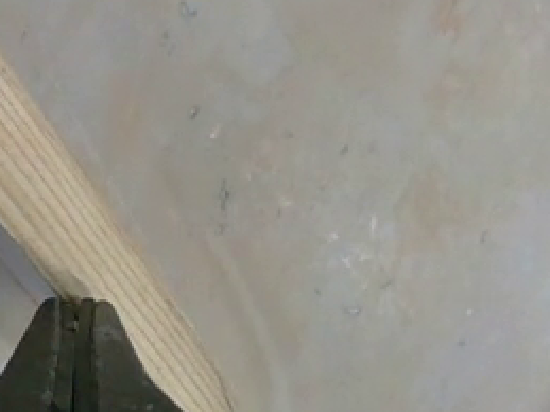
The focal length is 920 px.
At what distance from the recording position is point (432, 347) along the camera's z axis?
24.9 cm

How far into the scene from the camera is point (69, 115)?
0.520 ft

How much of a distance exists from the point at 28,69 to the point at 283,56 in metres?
0.06

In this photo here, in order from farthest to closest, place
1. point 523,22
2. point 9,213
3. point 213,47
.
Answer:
1. point 523,22
2. point 213,47
3. point 9,213

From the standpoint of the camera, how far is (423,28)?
0.22 m

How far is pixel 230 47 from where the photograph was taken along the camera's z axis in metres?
0.18

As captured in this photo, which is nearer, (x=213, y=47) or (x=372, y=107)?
(x=213, y=47)

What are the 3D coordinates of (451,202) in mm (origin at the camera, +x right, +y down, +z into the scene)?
(41, -1, 239)

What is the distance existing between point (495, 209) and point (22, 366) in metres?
0.17

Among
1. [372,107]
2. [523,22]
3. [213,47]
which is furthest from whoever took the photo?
[523,22]

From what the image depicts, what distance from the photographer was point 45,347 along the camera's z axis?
0.12m

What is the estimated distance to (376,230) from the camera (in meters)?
0.22

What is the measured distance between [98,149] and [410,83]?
8.3 cm

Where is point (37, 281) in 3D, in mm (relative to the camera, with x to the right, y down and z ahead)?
(-40, 13, 152)

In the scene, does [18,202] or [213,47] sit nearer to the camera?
[18,202]

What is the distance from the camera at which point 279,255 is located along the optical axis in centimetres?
20.4

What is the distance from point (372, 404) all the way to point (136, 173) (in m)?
0.10

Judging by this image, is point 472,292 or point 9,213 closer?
point 9,213

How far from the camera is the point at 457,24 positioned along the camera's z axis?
0.732 feet

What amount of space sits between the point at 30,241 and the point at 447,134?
4.73 inches

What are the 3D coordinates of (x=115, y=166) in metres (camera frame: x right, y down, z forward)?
(-0.030, -0.007, 0.168)

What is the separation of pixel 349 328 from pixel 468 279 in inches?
1.68

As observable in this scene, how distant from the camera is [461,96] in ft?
0.76
